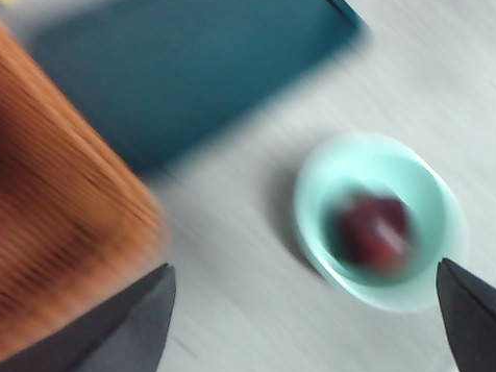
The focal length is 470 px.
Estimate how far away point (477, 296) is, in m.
0.099
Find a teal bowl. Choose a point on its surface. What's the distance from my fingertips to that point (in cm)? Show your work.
Where the fingertips would meet: pixel (311, 274), depth ≈ 12.3 cm
Teal bowl: pixel (356, 160), depth ≈ 41.2 cm
Forward = object depth - fingertip depth = 41.2 - 12.3 = 28.9 cm
Right of the fingertips ≈ 4.1 cm
Down from the fingertips ≈ -3.0 cm
Straight-line distance = √(forward² + right² + down²) = √(28.9² + 4.1² + (-3.0)²) = 29.3 cm
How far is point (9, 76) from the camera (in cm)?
28.6
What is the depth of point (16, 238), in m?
0.297
